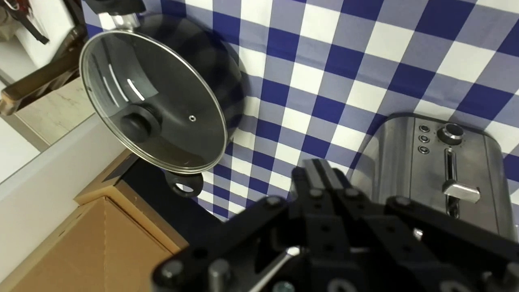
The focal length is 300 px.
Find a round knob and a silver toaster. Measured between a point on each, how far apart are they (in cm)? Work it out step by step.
Round knob: pixel (451, 133), depth ≈ 35.3 cm
Silver toaster: pixel (430, 178), depth ≈ 32.6 cm
Offset across the image ≈ 6.5 cm
Depth offset = 35.3 - 32.6 = 2.7 cm
Straight-line distance = sqrt(offset across the image^2 + depth offset^2) = sqrt(6.5^2 + 2.7^2) = 7.0 cm
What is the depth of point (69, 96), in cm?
241.4
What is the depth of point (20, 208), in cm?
106.6
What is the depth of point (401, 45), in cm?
36.4
